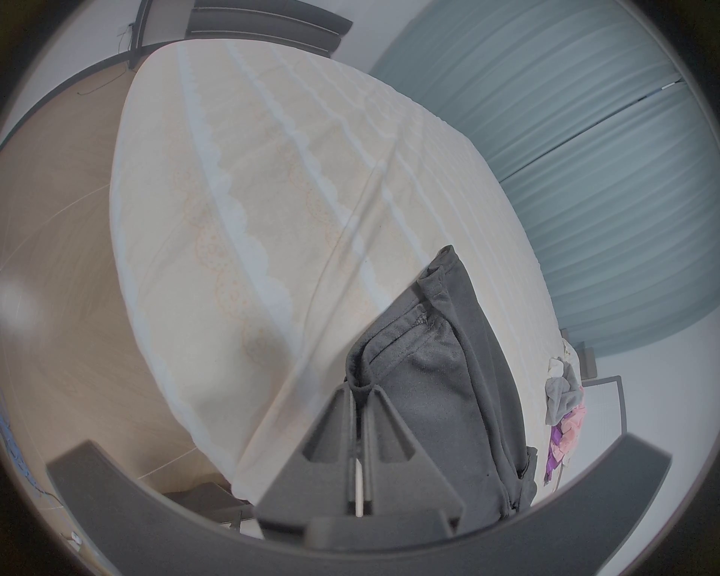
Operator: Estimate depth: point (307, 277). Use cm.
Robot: 11.7 centimeters.
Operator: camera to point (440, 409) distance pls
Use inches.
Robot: 5.3 inches.
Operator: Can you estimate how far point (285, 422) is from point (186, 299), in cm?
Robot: 8.0 centimeters.
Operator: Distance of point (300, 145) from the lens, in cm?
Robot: 14.2 centimeters.
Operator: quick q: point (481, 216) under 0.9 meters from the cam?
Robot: Yes.
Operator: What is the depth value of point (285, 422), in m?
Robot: 0.086 meters.
